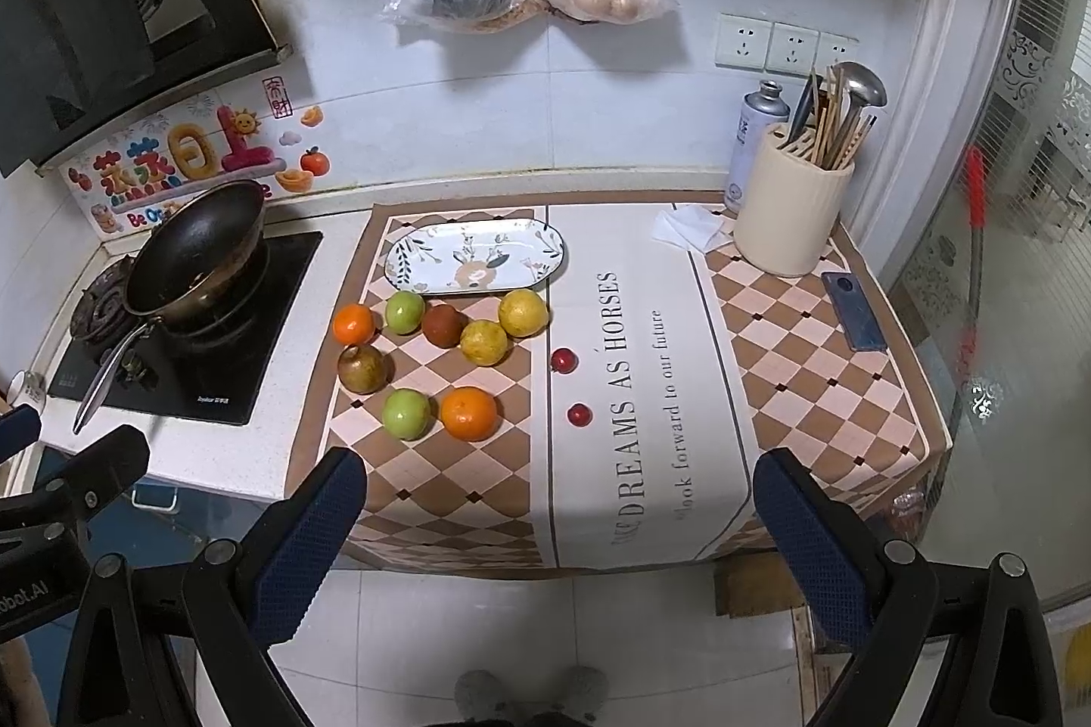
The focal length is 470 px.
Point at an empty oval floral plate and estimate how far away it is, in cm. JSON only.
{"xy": [476, 256], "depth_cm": 71.4}
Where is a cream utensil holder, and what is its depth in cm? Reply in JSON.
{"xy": [794, 212], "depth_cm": 59.0}
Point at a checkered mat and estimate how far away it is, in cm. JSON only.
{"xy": [442, 485], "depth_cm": 48.7}
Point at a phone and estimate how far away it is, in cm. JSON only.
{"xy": [854, 311], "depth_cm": 62.0}
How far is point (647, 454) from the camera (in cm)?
50.6
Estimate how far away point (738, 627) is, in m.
0.96
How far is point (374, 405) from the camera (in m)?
0.55
